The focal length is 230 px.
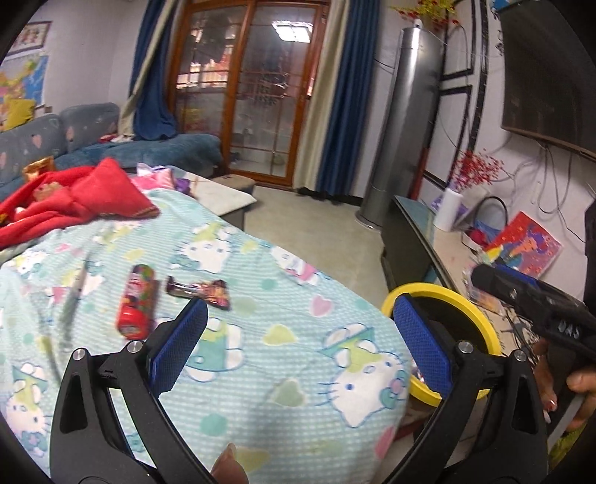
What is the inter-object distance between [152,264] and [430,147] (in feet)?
6.723

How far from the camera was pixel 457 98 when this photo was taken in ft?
3.724

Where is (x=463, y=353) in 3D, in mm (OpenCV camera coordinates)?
(59, 41, 57)

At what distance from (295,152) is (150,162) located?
140.9cm

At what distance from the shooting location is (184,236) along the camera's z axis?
1.123 ft

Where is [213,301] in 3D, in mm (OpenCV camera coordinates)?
(-94, 72, 237)

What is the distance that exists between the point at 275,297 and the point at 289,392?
123mm

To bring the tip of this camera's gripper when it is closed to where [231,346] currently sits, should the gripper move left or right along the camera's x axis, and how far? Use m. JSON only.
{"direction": "left", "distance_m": 0.064}

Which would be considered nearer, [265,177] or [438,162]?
[438,162]

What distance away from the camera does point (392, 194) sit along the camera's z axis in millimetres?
1748

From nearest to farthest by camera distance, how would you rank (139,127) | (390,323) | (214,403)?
(214,403) → (390,323) → (139,127)

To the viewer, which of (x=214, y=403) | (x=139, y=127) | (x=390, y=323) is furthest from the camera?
(x=139, y=127)

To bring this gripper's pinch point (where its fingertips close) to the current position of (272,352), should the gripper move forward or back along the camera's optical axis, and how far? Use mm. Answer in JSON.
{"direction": "forward", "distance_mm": 71}

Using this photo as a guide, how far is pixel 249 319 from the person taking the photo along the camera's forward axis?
9.09 inches

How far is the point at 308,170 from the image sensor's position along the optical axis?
2061 millimetres

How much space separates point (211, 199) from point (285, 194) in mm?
1390

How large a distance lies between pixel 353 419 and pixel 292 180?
7.449ft

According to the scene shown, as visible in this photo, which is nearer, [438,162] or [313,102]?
[438,162]

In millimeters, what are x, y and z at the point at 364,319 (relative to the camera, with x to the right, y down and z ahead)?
(80, 98, 253)

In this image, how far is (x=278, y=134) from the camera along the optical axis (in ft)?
7.349

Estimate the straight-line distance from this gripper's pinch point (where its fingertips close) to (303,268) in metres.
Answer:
0.196

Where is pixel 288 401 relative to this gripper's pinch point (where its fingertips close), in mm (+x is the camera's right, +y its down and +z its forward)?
(-7, 106, 28)

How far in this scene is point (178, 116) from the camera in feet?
7.201

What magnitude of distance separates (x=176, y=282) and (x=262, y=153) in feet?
7.715

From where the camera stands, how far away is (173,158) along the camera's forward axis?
56.88 inches

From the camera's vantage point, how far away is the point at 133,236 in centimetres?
31.7

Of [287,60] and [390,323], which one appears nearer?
[390,323]
